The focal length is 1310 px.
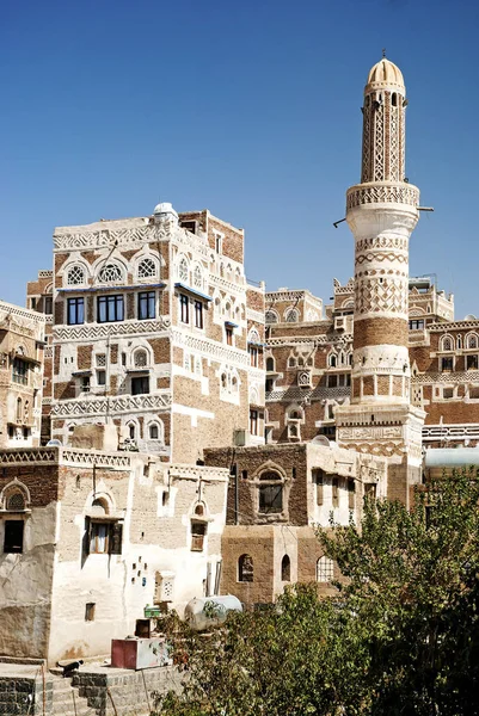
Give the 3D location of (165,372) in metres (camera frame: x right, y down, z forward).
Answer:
(-2.74, 0.55, 48.47)

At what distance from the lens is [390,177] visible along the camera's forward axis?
52.8m

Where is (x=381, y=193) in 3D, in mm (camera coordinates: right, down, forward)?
(5664, -6544, 52188)

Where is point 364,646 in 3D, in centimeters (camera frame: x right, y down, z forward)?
(240, 551, 2503)

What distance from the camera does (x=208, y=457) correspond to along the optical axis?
4481 centimetres

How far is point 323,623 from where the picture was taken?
26672 mm

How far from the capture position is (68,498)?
35156 millimetres

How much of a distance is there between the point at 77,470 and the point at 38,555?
8.28 ft

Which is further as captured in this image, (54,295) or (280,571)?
(54,295)

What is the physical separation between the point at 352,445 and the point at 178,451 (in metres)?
7.80

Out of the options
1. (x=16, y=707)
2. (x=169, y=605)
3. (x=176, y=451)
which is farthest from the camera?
(x=176, y=451)

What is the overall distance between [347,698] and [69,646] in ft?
38.4

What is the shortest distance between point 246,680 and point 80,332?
26.4 metres

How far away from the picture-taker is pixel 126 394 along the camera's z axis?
49.2m

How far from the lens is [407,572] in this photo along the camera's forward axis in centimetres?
2969

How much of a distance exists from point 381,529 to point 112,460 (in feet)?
29.0

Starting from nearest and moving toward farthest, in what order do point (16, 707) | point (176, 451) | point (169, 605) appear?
point (16, 707) → point (169, 605) → point (176, 451)

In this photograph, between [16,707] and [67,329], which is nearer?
[16,707]

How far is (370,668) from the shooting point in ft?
80.7

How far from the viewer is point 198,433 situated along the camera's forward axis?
49.8m

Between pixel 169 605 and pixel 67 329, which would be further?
pixel 67 329

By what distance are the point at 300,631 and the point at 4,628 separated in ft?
36.5

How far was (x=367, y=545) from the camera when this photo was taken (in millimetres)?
31891
